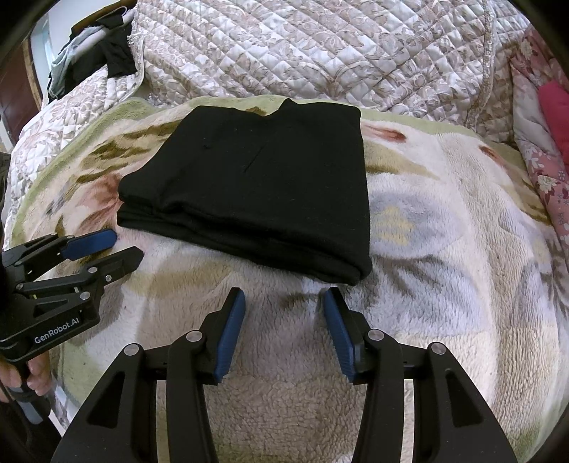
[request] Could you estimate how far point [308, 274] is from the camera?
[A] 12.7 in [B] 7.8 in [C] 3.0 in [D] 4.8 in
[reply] [D] 4.8 in
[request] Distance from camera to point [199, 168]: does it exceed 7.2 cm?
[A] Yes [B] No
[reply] [A] Yes
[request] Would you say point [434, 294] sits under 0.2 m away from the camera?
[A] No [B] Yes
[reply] [B] Yes
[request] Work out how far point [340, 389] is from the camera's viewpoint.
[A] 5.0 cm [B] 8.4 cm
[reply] [B] 8.4 cm
